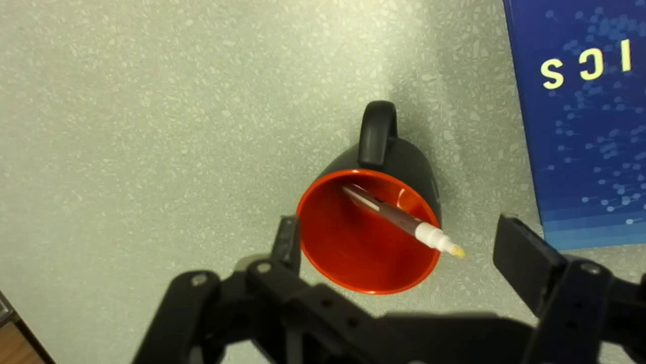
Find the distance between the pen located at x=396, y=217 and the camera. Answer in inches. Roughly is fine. 9 in.
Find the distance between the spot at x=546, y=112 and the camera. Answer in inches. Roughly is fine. 8 in.
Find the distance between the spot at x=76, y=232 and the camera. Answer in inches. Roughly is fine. 18 in.
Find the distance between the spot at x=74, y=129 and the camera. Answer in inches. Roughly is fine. 15 in.
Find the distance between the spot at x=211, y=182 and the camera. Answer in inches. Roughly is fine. 14 in.
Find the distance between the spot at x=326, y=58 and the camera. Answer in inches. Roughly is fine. 11 in.
